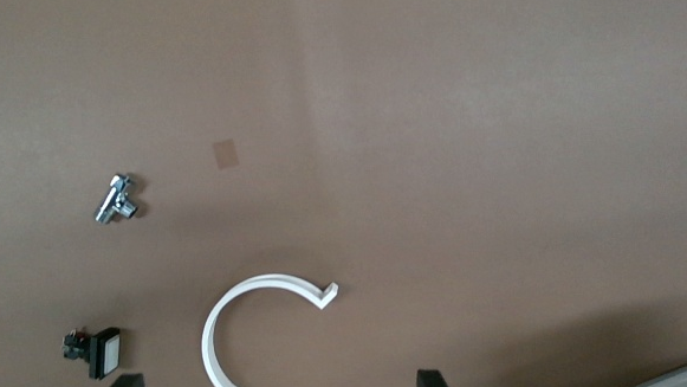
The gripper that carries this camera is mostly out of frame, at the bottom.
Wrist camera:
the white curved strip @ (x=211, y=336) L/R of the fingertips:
Left
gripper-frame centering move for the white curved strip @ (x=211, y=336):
Left by 10.7 centimeters, then down by 11.8 centimeters
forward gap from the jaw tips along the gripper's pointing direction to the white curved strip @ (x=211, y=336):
35.5 centimeters
